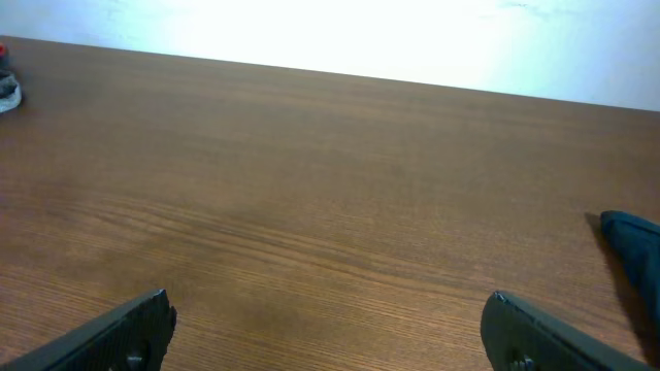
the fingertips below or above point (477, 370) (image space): Above.
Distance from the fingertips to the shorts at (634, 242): 34cm.
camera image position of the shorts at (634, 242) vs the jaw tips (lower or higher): Higher.
